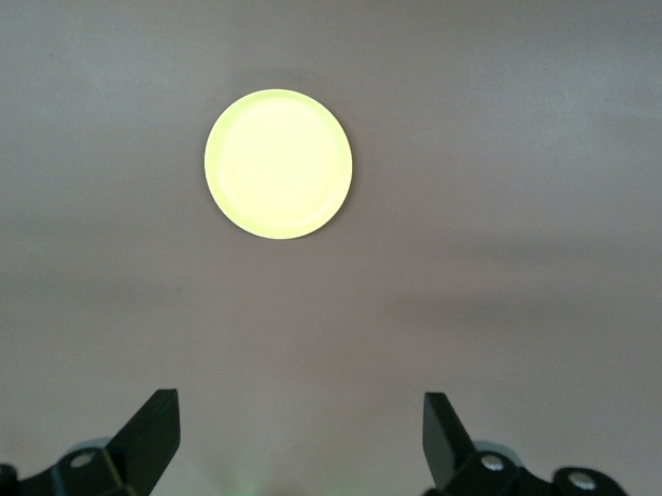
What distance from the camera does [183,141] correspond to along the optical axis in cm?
53.2

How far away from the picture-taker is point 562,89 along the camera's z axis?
0.51 metres

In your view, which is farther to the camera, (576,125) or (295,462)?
(295,462)

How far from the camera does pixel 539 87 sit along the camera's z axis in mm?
512

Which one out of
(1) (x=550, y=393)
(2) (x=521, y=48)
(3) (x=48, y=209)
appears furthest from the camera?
(1) (x=550, y=393)

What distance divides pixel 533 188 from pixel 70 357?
69.8cm

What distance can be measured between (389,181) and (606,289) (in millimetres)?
346

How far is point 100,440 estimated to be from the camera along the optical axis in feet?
2.09

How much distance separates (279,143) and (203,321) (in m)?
0.27

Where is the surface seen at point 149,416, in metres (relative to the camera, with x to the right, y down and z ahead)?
(-0.056, 0.052, 0.127)

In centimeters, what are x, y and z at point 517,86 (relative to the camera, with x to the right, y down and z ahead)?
(23.0, -20.0, 51.2)

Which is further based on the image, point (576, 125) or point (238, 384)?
point (238, 384)

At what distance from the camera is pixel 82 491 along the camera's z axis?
95 mm

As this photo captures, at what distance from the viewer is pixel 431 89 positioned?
514mm

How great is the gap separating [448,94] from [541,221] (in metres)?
0.21

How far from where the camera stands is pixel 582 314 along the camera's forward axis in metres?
0.59

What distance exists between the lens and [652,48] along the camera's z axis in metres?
0.50

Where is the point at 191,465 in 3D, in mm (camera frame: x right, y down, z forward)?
(-224, 348, 659)

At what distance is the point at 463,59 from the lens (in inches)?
19.89

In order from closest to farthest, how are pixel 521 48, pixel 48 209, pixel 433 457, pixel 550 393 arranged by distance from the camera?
pixel 433 457, pixel 521 48, pixel 48 209, pixel 550 393

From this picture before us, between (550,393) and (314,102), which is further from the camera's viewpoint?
(550,393)

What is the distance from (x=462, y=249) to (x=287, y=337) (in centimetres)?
27.4

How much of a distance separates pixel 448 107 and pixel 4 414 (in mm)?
789
